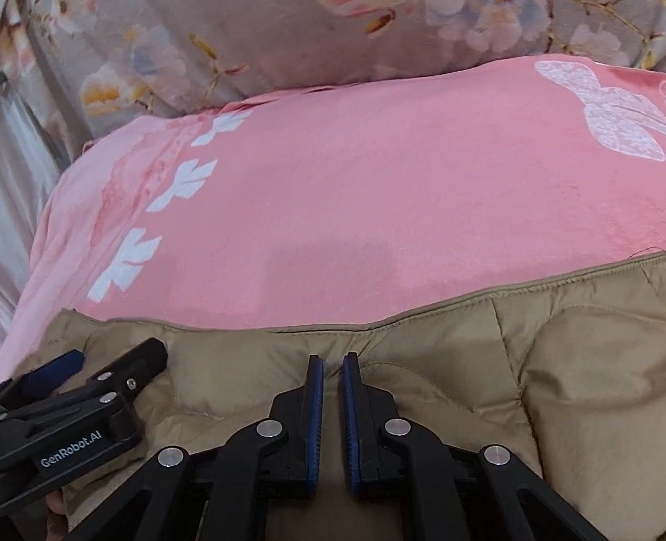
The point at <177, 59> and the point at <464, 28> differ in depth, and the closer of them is the point at <464, 28>.
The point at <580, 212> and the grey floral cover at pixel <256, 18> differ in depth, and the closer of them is the point at <580, 212>.
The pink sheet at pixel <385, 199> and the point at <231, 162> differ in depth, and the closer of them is the pink sheet at pixel <385, 199>.
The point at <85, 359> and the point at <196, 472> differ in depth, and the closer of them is the point at <196, 472>.
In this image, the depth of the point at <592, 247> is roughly 0.162 m.
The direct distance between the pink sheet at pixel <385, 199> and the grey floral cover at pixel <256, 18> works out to 0.376 m.
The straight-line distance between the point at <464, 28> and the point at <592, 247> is 0.397 m.
